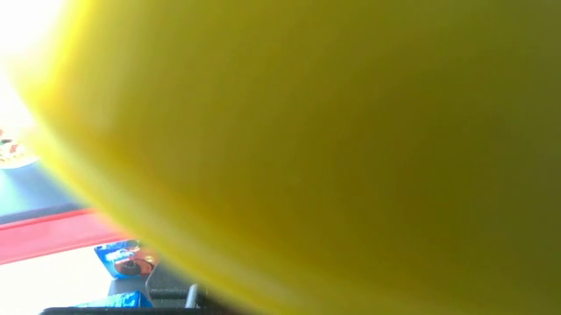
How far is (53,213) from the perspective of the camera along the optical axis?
0.25 meters

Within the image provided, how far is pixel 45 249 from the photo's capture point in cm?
25.5

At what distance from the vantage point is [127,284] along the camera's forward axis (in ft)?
1.81

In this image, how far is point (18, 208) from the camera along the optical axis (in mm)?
254

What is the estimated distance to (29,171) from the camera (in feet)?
0.94

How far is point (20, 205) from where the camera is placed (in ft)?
0.84
